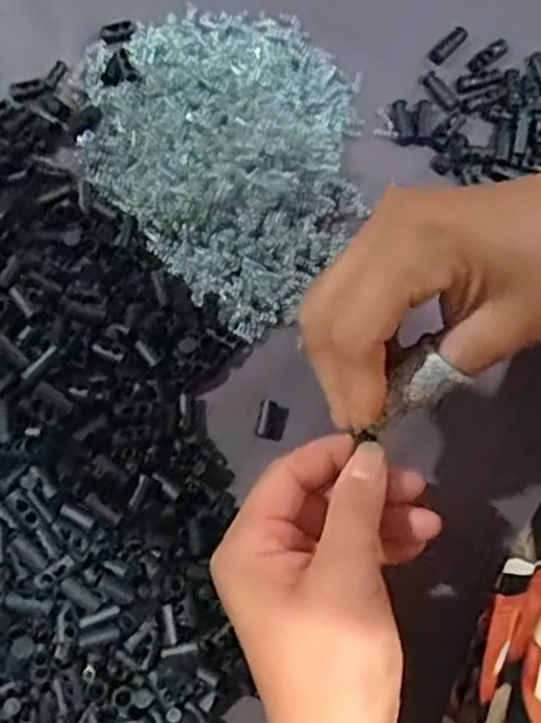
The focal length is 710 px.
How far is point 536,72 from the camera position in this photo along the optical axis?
0.430m

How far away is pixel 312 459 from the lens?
0.290 m

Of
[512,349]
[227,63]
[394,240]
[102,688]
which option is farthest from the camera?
[227,63]

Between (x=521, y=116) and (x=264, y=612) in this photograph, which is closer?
(x=264, y=612)

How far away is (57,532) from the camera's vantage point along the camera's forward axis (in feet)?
0.987

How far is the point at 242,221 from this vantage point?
372 millimetres

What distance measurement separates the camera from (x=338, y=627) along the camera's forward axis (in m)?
0.238

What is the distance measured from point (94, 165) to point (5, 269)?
83mm

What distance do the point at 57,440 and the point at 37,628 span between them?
8.1 cm

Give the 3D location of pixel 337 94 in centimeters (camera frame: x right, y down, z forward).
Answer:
(3.8, -15.0, 41.8)

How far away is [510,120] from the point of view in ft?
1.370

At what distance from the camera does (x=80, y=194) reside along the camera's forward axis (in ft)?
1.266

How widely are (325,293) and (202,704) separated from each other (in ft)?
0.642

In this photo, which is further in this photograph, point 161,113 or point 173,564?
point 161,113

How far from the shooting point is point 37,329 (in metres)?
0.333

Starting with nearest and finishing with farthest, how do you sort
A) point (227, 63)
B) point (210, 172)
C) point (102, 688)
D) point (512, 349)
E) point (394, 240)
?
1. point (394, 240)
2. point (512, 349)
3. point (102, 688)
4. point (210, 172)
5. point (227, 63)

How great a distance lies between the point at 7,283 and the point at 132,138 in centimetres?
10.5

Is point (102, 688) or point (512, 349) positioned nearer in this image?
point (512, 349)

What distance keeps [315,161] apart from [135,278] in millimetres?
115

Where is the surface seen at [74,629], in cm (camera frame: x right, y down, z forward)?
(-8.3, 11.4, 29.5)

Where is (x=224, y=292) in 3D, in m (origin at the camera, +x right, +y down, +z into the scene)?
(-0.024, -0.035, 0.369)

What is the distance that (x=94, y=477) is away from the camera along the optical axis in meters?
0.312

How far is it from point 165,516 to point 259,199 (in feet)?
0.545
